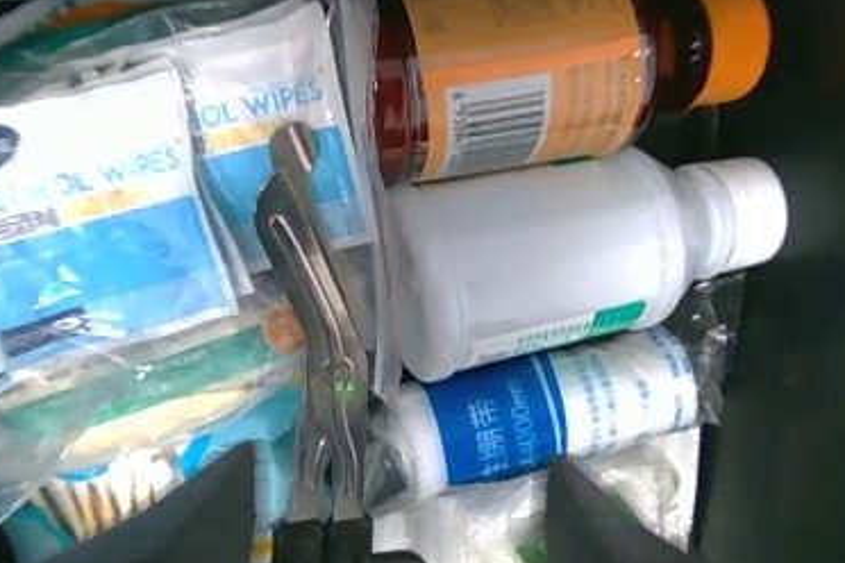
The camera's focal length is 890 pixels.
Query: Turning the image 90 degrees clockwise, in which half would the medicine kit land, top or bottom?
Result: Top
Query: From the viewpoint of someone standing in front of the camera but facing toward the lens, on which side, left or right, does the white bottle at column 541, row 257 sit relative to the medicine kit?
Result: Left
